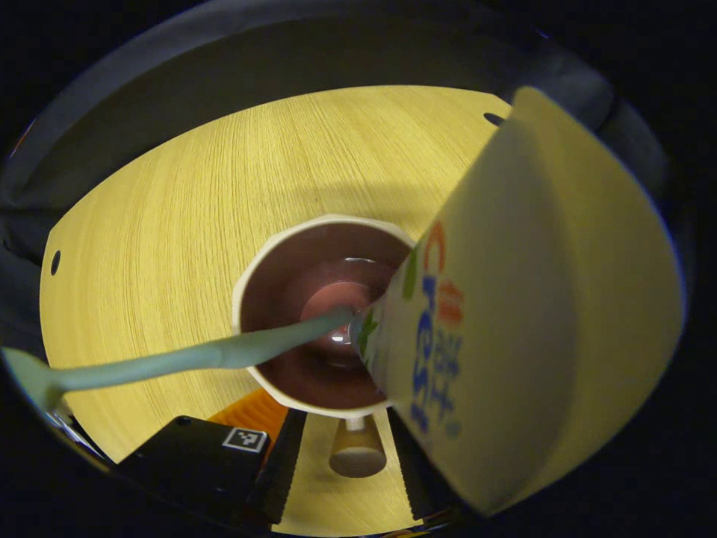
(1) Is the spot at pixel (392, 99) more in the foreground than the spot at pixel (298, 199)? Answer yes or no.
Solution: No
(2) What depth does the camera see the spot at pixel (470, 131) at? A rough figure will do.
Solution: Around 28 centimeters
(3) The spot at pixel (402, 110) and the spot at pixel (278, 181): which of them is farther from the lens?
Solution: The spot at pixel (402, 110)
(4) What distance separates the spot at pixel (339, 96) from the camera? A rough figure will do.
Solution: Around 30 centimeters
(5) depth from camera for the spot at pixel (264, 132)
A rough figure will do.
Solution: Around 27 centimeters
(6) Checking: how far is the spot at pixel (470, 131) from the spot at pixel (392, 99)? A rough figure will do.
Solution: Around 14 centimeters
